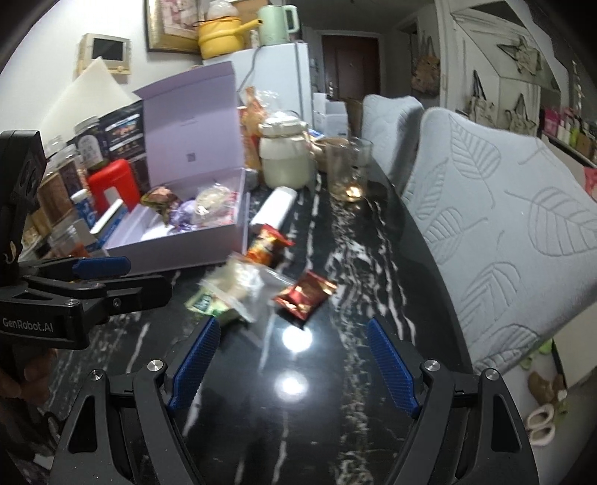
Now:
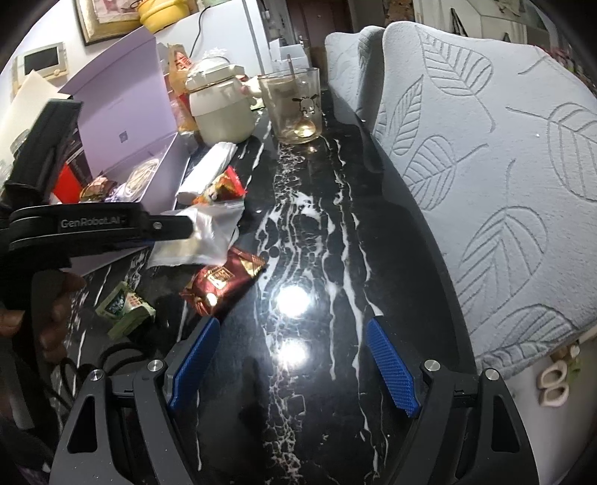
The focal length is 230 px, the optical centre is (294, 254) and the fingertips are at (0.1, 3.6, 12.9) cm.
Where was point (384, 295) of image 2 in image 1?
[414, 314]
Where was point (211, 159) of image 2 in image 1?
[278, 201]
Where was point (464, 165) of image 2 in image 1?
[469, 232]
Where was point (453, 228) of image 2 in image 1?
[457, 277]
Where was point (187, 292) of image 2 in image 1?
[280, 299]
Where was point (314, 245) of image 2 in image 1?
[368, 280]
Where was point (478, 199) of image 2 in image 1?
[476, 257]
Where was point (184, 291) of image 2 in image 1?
[277, 299]
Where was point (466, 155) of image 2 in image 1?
[471, 225]
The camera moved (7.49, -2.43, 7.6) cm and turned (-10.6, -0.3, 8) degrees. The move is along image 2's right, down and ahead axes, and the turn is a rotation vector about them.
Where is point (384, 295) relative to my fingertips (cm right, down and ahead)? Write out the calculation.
In image 1: (414, 314)
Lens distortion: too large to triangulate
Estimated depth ≈ 15.3 cm
Right of the camera ≈ 6.4 cm
Down from the camera ≈ 2.9 cm
Offset = (right, down, depth) - fingertips = (6.4, 2.9, 15.3) - (0.1, 3.6, 12.9) = (6.3, -0.7, 2.4) cm
Would the fingertips close on that exact spot? no
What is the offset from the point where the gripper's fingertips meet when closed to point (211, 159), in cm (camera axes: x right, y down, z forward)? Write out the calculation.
In image 1: (278, 201)
Lens distortion: too large to triangulate
Estimated depth ≈ 29.3 cm
Right of the camera ≈ -11.7 cm
Down from the camera ≈ -13.5 cm
Offset = (right, down, depth) - fingertips = (-11.7, -13.5, 29.3) - (0.1, 3.6, 12.9) = (-11.8, -17.1, 16.4) cm
Would the fingertips close on that exact spot? no
